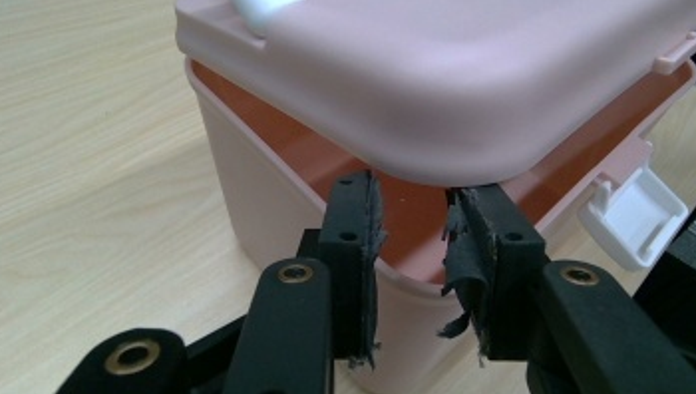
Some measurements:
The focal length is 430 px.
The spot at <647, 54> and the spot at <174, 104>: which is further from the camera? spot at <174, 104>
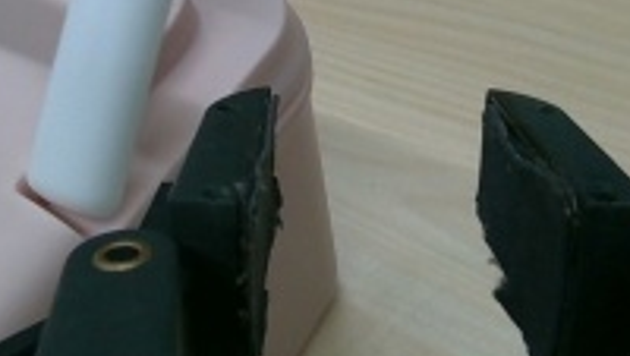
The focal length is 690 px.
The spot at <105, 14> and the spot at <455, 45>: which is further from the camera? spot at <455, 45>
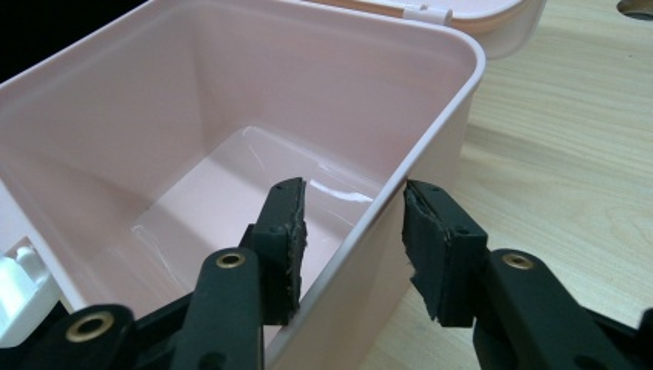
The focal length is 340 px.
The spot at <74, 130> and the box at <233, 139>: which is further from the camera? box at <233, 139>
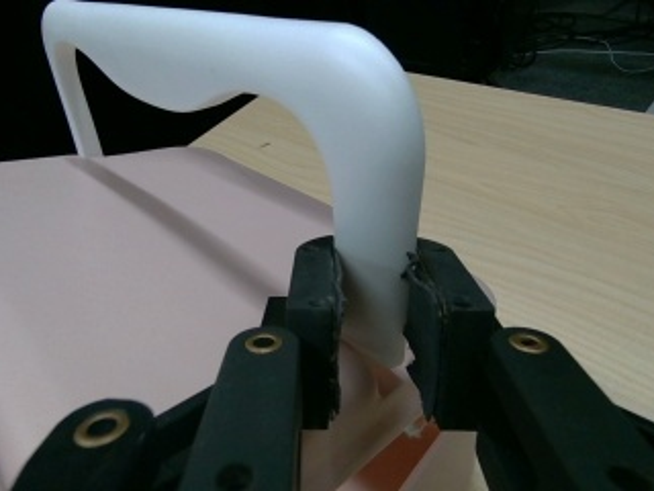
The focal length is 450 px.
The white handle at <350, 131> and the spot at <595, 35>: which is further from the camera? spot at <595, 35>
